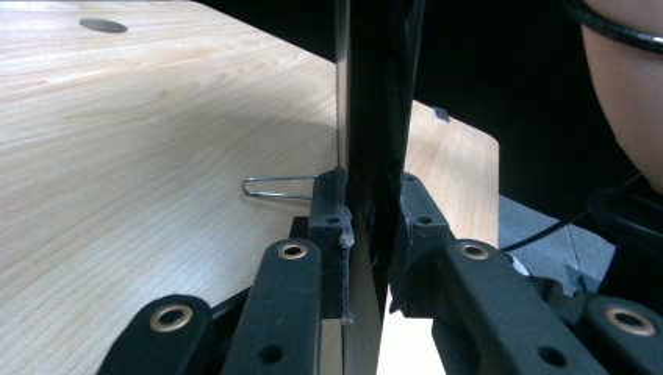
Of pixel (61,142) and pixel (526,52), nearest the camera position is pixel (61,142).
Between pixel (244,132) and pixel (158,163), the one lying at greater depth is pixel (244,132).
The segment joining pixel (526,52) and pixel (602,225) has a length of 843 mm.
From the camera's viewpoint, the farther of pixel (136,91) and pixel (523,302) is pixel (136,91).
